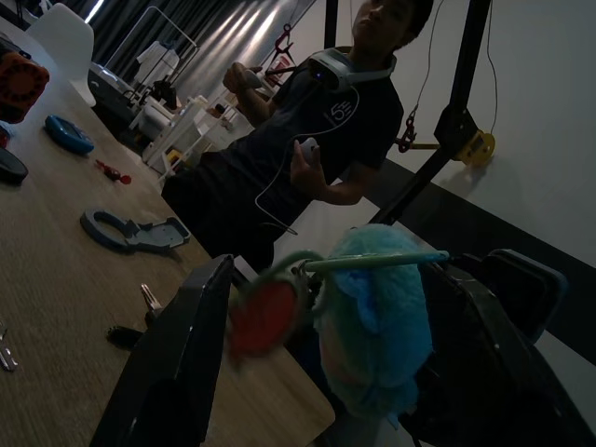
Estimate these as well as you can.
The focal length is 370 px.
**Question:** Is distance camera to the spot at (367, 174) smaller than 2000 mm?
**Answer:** yes

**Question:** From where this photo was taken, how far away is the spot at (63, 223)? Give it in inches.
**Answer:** 13.8 in

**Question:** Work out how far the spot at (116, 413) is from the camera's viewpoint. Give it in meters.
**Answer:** 0.061 m

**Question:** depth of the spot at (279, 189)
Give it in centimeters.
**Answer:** 100.8 cm

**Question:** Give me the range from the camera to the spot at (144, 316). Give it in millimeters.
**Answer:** 340 mm

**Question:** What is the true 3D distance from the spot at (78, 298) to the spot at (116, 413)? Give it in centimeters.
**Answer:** 27.2 cm

